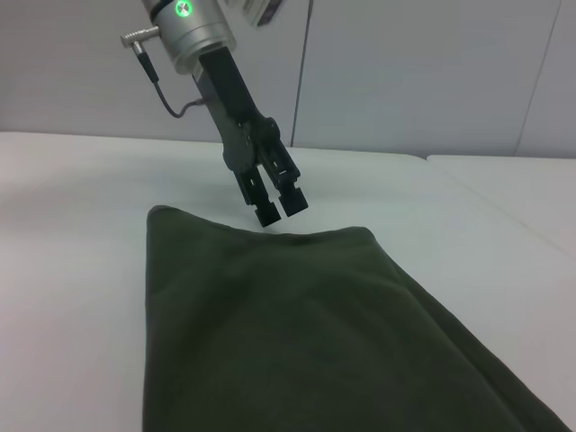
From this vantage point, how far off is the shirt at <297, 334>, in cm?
About 35.9 cm

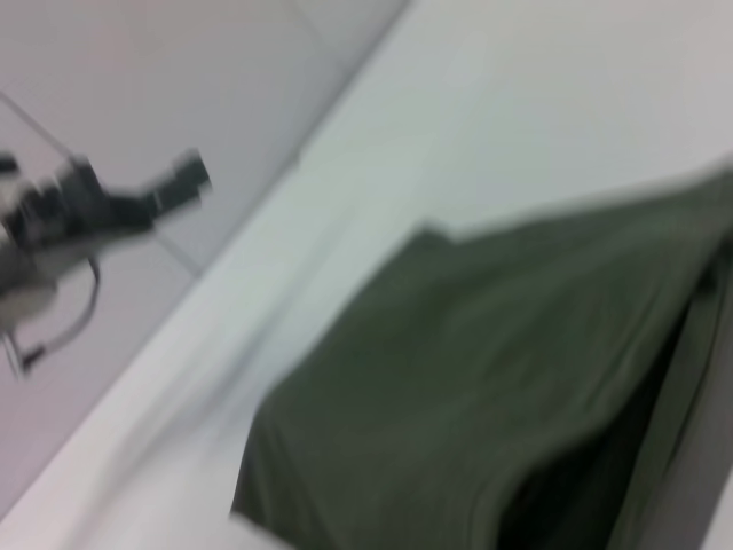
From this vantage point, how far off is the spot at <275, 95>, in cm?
About 102.8 cm

